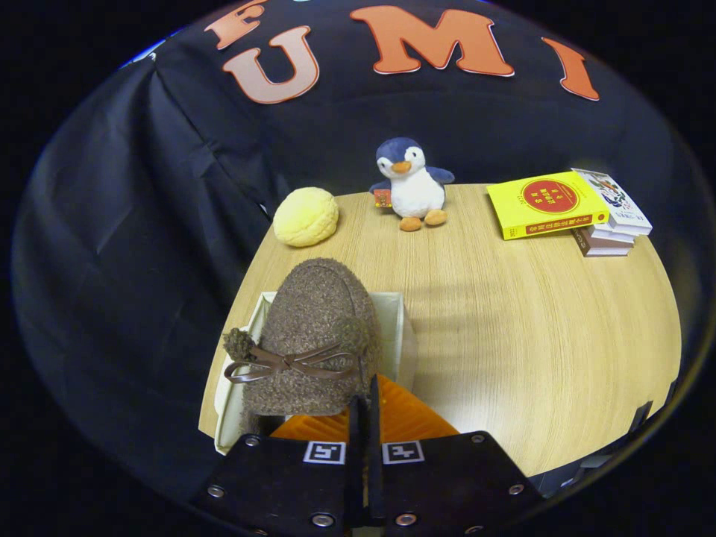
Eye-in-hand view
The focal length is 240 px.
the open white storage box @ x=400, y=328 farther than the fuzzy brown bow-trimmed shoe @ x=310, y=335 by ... 82 millimetres.
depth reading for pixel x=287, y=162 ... 796 millimetres.
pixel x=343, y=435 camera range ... 78 millimetres.
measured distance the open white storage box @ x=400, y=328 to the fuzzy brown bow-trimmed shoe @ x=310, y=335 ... 109 millimetres.
